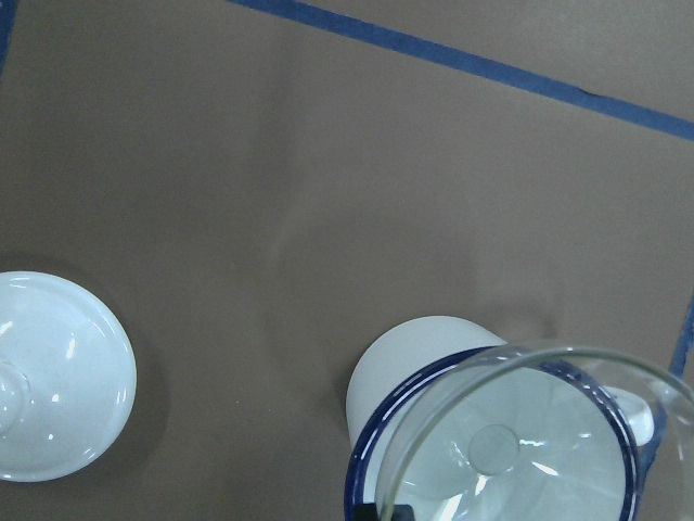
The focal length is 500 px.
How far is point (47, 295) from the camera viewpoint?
9.80 inches

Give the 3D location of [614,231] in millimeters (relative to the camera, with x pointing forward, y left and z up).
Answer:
(278, -147, 18)

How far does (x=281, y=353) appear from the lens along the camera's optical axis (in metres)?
0.271

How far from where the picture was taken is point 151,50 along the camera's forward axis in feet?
0.831

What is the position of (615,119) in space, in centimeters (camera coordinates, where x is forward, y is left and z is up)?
(27.2, -14.5, 7.8)

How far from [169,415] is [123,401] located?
26mm

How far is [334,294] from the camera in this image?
27.0 centimetres

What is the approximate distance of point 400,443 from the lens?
179mm

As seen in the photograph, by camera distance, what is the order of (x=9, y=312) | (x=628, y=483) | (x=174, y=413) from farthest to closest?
(x=174, y=413)
(x=9, y=312)
(x=628, y=483)

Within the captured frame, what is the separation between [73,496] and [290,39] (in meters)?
0.267

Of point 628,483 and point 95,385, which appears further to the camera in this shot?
point 95,385

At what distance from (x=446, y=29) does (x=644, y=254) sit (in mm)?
164

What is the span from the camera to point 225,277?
0.266 meters

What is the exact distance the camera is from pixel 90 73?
25.2 cm

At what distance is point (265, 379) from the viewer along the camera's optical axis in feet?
0.891

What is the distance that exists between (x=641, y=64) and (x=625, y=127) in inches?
1.35

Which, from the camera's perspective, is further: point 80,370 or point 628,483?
point 80,370

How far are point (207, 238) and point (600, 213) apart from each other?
0.697ft

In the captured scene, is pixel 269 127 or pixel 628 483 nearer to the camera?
pixel 628 483

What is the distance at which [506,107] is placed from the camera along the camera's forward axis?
0.268m

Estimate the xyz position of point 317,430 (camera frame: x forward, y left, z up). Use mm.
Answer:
(276, 17, -91)

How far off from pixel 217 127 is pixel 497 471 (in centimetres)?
20.7

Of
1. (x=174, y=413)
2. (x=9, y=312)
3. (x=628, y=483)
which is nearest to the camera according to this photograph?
(x=628, y=483)
